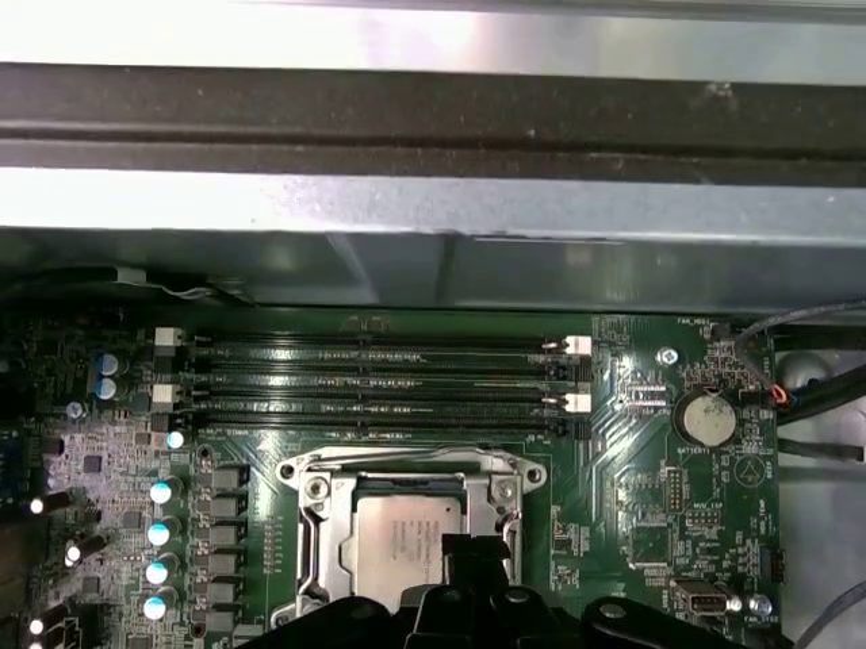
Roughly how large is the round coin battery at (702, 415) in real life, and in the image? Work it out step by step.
Actual size: about 2.4 cm
Endpoints: (683, 396), (729, 442)
Apparent size = sqrt((729 - 683)^2 + (442 - 396)^2) = 65 px
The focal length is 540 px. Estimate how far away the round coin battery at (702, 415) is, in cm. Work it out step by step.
Depth = focal length * actual size / apparent size = 540 * 2.4 / 65 = 19.9 cm
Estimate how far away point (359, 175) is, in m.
0.060
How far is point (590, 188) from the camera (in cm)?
6.1
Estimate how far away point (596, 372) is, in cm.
20.9
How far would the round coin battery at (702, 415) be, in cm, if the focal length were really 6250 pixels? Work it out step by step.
Depth = focal length * actual size / apparent size = 6250 * 2.4 / 65 = 230.8 cm
